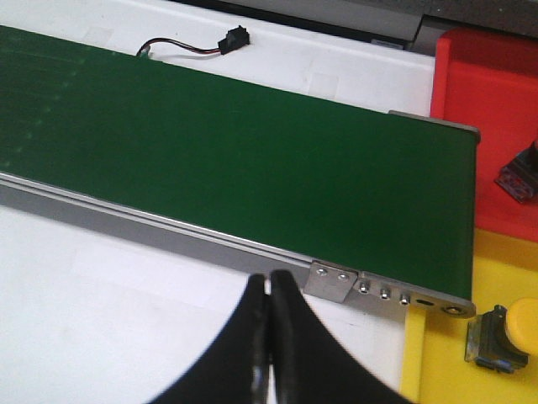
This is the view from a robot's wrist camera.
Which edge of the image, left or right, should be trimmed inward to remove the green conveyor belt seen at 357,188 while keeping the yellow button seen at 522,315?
left
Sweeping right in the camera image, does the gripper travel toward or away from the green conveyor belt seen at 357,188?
toward
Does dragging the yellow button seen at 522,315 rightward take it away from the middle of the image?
yes
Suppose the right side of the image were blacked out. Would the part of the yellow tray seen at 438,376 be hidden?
yes
